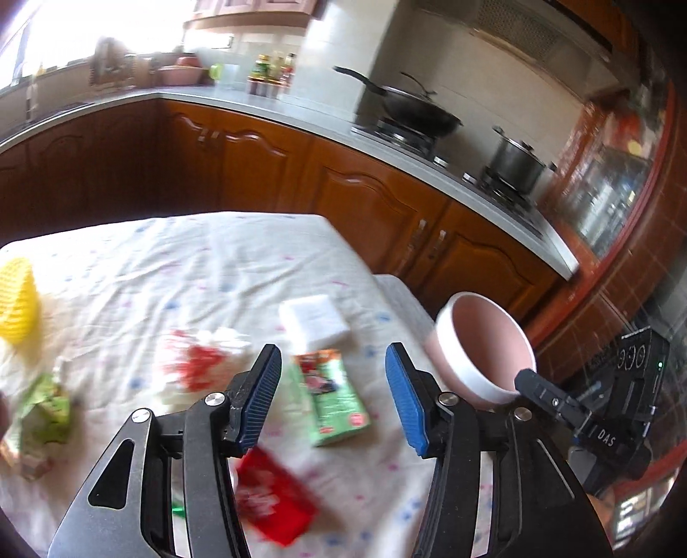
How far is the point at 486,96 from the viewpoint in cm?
80.5

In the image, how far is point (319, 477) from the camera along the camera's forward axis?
0.593 ft

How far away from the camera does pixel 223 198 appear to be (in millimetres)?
1017

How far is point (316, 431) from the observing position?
0.190m

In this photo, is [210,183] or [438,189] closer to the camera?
[438,189]

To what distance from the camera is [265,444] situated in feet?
0.626

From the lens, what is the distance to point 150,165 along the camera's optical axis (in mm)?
1037

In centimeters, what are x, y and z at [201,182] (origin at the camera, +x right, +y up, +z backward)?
(-57.4, 44.2, -101.7)

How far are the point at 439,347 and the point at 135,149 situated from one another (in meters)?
1.434

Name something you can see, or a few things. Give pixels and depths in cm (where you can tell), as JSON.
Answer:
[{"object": "white box", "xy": [314, 322], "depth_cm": 28.3}, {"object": "red wrapper", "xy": [275, 498], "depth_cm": 12.7}, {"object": "white flowered cloth", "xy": [172, 266], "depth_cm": 29.7}, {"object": "green crushed carton", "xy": [43, 412]}, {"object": "yellow mesh basket", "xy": [17, 301]}, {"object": "red-and-white crumpled wrapper", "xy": [198, 361], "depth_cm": 17.6}]

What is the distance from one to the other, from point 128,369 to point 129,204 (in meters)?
1.311

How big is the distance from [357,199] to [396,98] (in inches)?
15.46

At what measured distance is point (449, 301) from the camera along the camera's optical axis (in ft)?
1.257

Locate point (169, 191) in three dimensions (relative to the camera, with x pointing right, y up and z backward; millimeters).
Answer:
(-839, 472, -1137)

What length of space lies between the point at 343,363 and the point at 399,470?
13.0 centimetres

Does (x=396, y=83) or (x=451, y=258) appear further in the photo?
(x=396, y=83)

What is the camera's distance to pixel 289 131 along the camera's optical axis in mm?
748

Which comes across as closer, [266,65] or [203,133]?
[203,133]
